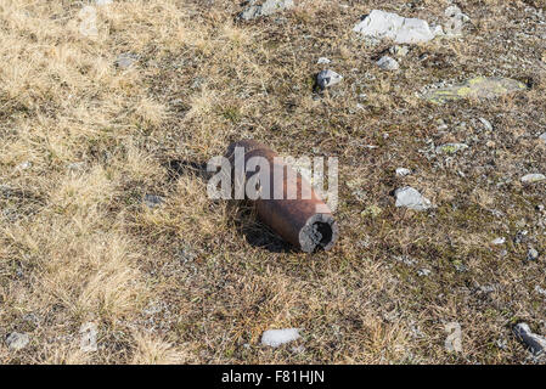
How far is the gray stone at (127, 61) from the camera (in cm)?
648.4
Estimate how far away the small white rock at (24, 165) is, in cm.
494.1
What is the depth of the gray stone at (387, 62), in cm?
630.5
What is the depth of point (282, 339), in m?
3.512
